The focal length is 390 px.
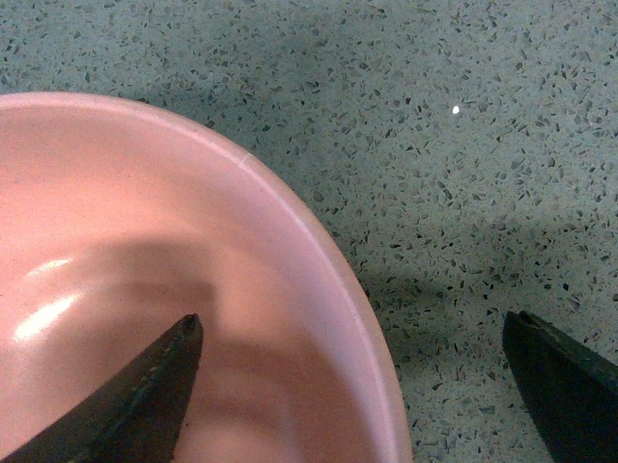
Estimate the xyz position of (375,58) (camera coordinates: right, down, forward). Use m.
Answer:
(0.022, -0.058, 0.125)

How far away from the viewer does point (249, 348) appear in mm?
109

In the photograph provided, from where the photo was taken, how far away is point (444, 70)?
124 millimetres

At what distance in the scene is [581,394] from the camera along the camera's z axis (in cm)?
7.5

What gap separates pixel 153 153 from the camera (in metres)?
0.08

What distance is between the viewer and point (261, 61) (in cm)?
12.7

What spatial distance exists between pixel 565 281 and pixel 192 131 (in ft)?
0.36

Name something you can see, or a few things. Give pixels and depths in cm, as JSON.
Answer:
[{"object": "bowl", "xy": [146, 290], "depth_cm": 11.3}]

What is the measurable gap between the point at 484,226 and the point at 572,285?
30 mm

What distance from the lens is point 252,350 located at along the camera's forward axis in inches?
4.30

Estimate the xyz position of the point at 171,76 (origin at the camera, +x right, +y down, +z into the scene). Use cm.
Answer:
(-4.6, -5.3, 12.8)

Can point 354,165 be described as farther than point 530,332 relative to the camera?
Yes

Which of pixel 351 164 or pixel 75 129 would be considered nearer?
pixel 75 129

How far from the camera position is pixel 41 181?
0.10 metres

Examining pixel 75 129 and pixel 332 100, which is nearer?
pixel 75 129

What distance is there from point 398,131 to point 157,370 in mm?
94

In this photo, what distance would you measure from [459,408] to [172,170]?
3.84 inches

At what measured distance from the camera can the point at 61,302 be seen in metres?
0.11
